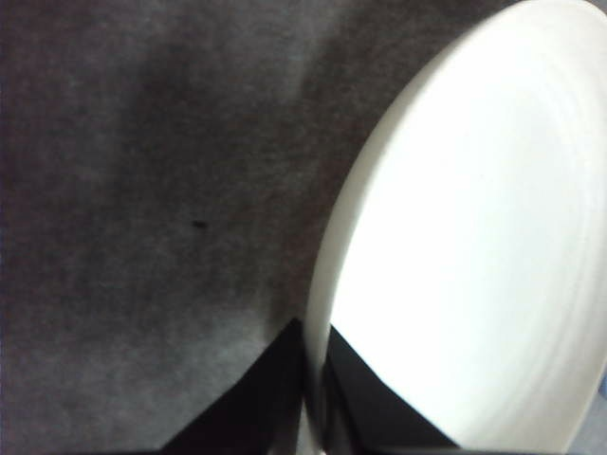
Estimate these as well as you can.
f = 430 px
the camera and the point at (174, 172) more than 5 cm apart? Write 1 for yes and 0 for no. 1
The point at (214, 141) and the point at (441, 248): distance (cm)? A rough figure will do. 9
From the camera, how far is the point at (563, 268) (cm)? A rough figure will do. 22
What is the distance between the camera and the point at (516, 159) (cm)? A rough figure will do. 17
Which is more close to camera, the point at (250, 418) or the point at (387, 79)? point at (250, 418)
In this picture, how far from the camera is the point at (441, 248) (cm)? A rough figure will do. 16
How far does the camera sit from the point at (214, 141) (cm)? A rough figure will do. 12
